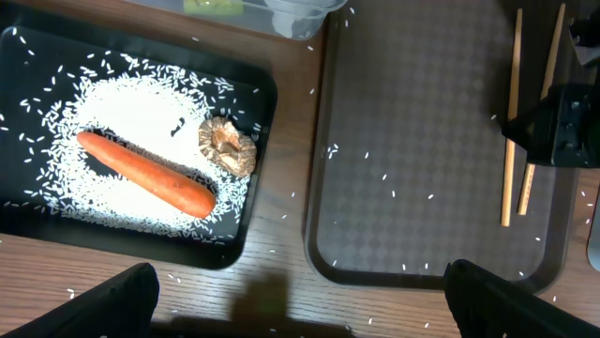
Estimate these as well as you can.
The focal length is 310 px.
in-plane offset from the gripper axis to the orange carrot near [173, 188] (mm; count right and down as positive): [-116, 64]
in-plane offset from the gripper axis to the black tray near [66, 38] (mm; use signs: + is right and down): [-221, -58]
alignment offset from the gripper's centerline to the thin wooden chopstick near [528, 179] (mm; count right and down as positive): [257, 89]
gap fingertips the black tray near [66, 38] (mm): 328
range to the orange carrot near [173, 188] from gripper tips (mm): 214
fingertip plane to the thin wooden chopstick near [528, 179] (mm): 233
